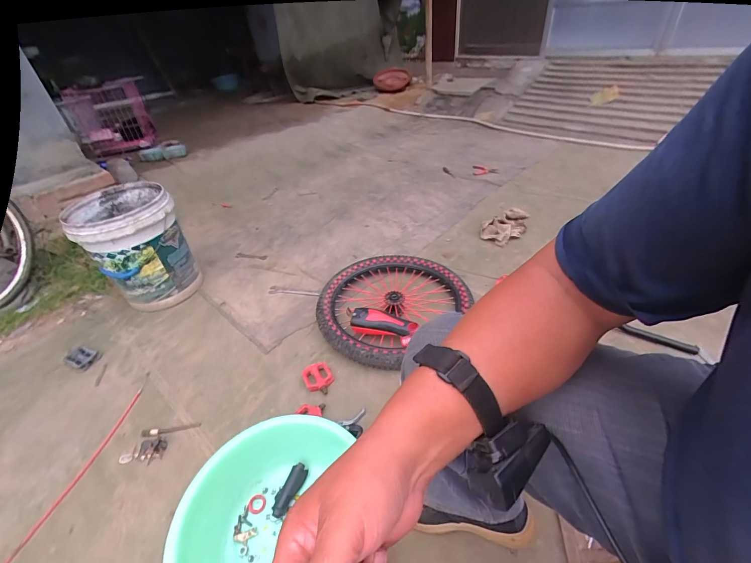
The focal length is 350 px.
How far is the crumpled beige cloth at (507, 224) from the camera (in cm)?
140.5
